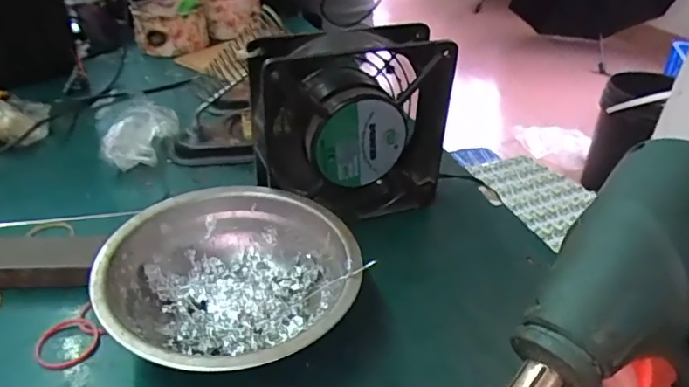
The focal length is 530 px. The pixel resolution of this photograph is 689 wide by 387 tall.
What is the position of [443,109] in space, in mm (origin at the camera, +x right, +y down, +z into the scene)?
(63, -53, 337)

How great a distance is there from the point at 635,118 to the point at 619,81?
0.205 meters

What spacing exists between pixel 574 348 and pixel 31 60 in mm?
585

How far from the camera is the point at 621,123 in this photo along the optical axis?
5.911 feet

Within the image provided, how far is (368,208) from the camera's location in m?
0.363

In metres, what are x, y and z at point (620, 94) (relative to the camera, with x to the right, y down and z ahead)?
(0.976, -0.349, 1.881)

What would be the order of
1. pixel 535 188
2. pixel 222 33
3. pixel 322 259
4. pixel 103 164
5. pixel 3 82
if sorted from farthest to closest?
1. pixel 535 188
2. pixel 222 33
3. pixel 3 82
4. pixel 103 164
5. pixel 322 259

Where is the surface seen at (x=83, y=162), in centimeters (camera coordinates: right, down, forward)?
(-21.0, -2.5, 42.7)

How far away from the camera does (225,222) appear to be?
0.314 meters

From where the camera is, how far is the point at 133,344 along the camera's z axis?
0.718 feet

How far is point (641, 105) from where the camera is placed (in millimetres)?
1746

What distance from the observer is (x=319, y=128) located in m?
0.308

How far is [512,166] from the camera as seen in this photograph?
91.9 centimetres

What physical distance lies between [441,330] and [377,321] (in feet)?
0.111

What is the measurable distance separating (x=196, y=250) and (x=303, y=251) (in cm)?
6.1

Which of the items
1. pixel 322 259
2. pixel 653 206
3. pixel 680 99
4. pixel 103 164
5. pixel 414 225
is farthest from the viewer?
pixel 680 99

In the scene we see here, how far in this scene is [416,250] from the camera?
12.96 inches

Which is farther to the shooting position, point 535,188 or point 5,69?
point 535,188

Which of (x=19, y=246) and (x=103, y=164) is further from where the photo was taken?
(x=103, y=164)

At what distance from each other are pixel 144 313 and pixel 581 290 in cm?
21.3

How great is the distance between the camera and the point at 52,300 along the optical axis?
29.4cm

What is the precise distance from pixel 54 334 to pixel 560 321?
0.804 ft

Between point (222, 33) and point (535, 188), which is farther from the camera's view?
point (535, 188)
